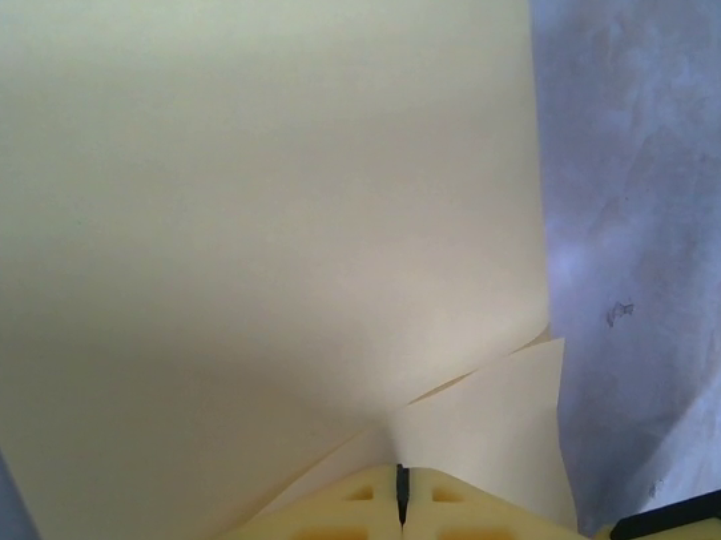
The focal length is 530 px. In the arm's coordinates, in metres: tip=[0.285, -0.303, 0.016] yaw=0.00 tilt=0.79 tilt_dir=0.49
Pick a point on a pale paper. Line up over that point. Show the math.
Pale paper: at (264, 226)
Spot straight below the gripper: (389, 488)
Offset right in the image ≈ -0.024 m
Offset up in the image ≈ 0.047 m
Image right, in the arm's axes = (cos(yaw), sin(yaw)) = (cos(0.00), sin(0.00)) = (1.000, 0.000)
Image up, in the arm's axes = (-sin(yaw), cos(yaw)) = (0.000, 1.000)
Move = offset right * image right + offset up * image up = -0.024 * (1.000, 0.000) + 0.047 * (0.000, 1.000) = (-0.024, 0.047) m
New position = tip + move = (0.285, -0.303) + (-0.024, 0.047) = (0.261, -0.256) m
Length of the move = sqrt((-0.024)^2 + 0.047^2) = 0.053 m
Lined up to begin with (within 0.02 m)? 0.053 >= 0.02, so no
